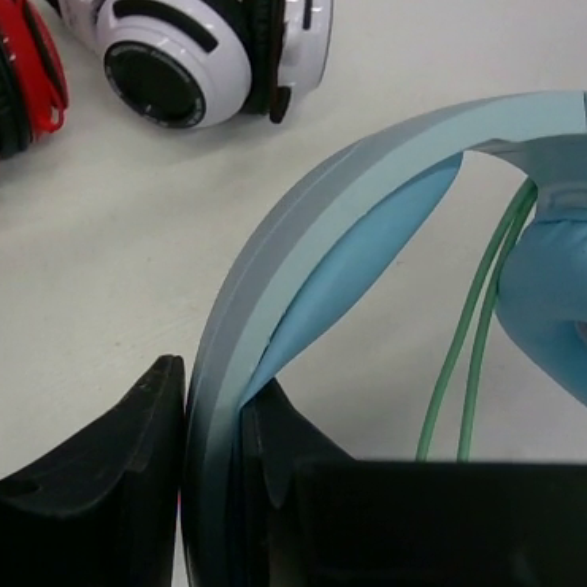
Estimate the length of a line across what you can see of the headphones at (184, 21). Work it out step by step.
Physical size ≈ 16.6 cm
Opposite edges: (64, 21), (332, 21)
Size in pixels = 332 - 64 = 268 px
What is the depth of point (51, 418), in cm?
35.0
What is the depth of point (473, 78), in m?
0.479
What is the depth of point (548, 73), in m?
0.498
